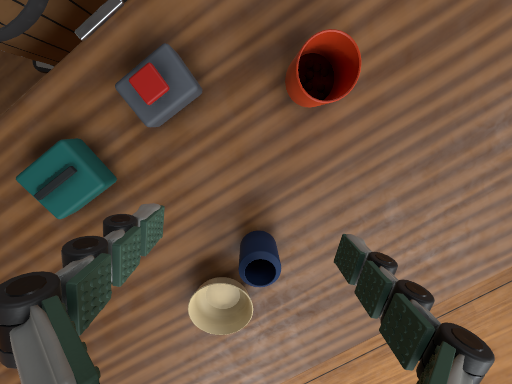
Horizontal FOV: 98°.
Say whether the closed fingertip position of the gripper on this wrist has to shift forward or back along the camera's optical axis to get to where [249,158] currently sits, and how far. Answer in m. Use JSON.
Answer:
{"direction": "forward", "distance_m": 0.286}

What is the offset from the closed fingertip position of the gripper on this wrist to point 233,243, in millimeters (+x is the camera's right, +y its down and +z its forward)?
(-48, 85, 340)

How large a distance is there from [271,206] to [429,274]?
0.421m

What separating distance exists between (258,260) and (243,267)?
0.102m

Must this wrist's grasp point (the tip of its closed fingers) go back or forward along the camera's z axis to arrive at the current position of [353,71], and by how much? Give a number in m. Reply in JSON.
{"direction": "forward", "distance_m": 0.172}

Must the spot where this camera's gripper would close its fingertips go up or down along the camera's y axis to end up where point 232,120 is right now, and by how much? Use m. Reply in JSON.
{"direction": "up", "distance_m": 0.161}

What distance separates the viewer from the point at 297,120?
1.359ft

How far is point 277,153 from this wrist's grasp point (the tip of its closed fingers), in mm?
306

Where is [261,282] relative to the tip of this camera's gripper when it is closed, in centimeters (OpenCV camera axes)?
(1.2, 14.8, 28.5)

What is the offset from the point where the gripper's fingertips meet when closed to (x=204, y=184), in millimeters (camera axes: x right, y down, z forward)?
(-102, -43, 298)

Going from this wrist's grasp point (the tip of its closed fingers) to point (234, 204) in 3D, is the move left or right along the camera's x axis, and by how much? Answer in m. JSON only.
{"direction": "left", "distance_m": 0.043}

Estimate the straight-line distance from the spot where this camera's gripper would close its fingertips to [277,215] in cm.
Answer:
32.8

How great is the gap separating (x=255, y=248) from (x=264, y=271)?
0.275ft

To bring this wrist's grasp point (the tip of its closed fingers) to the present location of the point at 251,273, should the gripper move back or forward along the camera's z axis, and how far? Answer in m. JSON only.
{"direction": "forward", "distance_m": 0.306}

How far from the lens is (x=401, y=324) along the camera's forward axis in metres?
0.091

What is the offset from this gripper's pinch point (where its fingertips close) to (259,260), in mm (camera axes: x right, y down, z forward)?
(9, 125, 350)

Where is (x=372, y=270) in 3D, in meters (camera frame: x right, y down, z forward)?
(0.060, 0.040, 0.113)

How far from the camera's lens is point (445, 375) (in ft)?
0.209

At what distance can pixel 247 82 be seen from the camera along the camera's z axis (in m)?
0.393

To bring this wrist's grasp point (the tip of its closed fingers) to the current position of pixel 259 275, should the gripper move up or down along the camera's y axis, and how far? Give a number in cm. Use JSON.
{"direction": "down", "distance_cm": 14.2}
